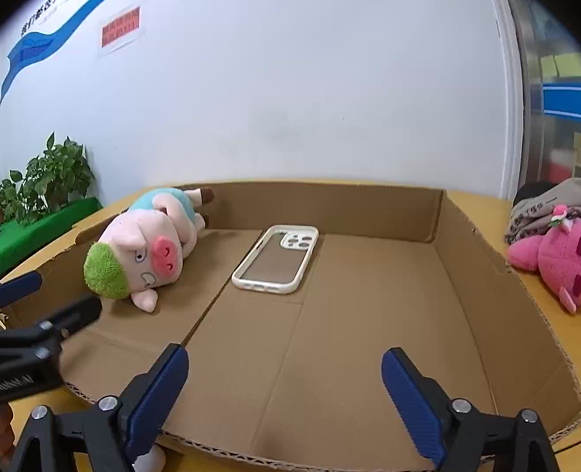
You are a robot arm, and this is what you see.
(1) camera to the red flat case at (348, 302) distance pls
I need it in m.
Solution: not in the image
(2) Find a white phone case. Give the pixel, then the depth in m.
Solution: (276, 258), 0.336 metres
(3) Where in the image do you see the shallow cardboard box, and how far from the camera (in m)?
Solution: (480, 285), 0.201 metres
